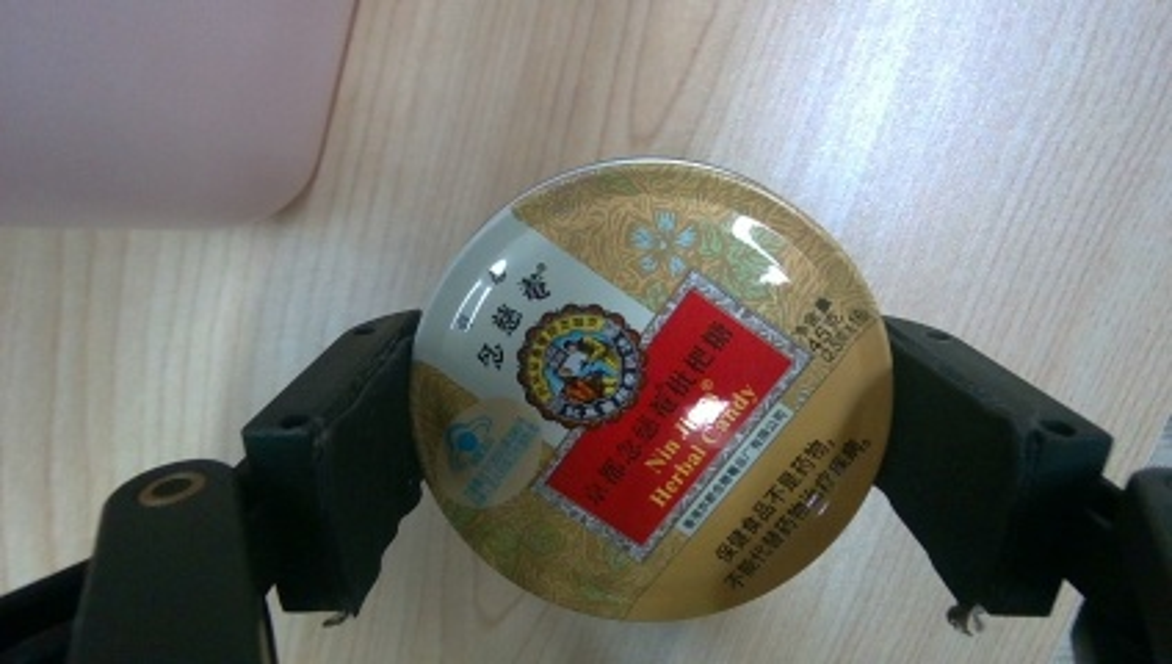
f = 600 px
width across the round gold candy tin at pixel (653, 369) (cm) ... 6.8
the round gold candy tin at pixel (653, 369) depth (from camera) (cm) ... 8.2
